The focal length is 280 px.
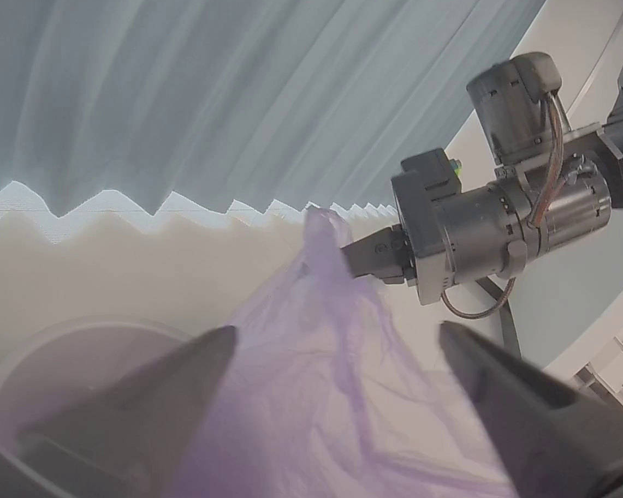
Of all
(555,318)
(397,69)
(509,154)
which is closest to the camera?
(509,154)

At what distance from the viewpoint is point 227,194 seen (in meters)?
0.760

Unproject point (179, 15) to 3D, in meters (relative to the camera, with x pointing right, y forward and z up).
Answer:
(-0.248, 0.365, 0.398)

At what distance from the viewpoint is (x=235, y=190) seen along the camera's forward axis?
76.7 cm

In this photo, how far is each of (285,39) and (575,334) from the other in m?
1.377

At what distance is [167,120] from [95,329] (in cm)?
45.0

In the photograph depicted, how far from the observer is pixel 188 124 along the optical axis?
0.511m

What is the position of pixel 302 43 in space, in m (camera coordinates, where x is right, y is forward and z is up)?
(-0.027, 0.527, 0.456)

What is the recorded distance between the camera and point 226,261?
712mm

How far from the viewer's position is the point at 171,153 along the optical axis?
0.546 meters

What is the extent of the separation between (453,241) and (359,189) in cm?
124.5

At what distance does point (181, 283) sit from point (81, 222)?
25.3 centimetres

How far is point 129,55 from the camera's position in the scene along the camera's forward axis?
0.362 meters

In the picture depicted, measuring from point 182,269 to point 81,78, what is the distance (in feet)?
1.388

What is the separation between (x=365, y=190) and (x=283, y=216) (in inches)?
22.28

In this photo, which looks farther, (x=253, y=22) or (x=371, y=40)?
(x=371, y=40)

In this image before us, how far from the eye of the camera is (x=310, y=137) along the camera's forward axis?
82.2 cm

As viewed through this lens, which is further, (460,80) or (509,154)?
(460,80)

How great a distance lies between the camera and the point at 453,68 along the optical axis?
102.5 centimetres

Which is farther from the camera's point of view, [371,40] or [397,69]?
[397,69]

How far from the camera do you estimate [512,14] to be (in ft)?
3.175

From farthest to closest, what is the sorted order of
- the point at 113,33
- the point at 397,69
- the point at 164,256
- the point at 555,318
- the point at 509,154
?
1. the point at 555,318
2. the point at 397,69
3. the point at 164,256
4. the point at 113,33
5. the point at 509,154

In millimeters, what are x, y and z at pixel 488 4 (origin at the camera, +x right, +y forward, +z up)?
(775, 784, 1026)
